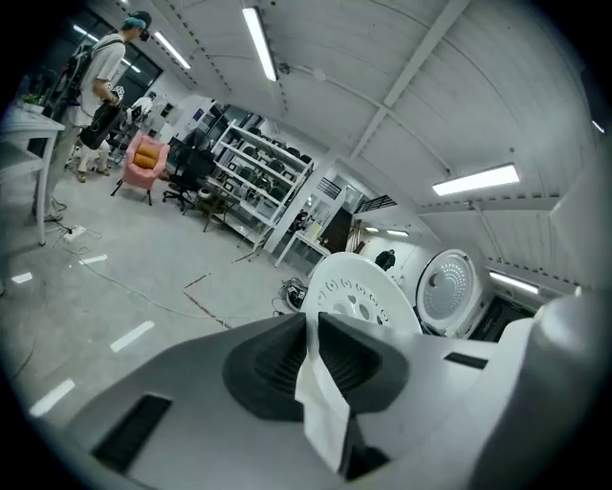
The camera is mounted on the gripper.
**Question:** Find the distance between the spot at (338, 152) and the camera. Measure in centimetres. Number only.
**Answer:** 279

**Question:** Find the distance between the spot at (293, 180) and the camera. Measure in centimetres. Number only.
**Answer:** 261

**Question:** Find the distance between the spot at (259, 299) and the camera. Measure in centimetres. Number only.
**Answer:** 151

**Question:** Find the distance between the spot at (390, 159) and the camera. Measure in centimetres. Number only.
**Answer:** 227

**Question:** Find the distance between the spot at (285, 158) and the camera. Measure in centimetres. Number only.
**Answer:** 255

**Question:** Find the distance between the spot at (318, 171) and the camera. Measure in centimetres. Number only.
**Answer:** 288

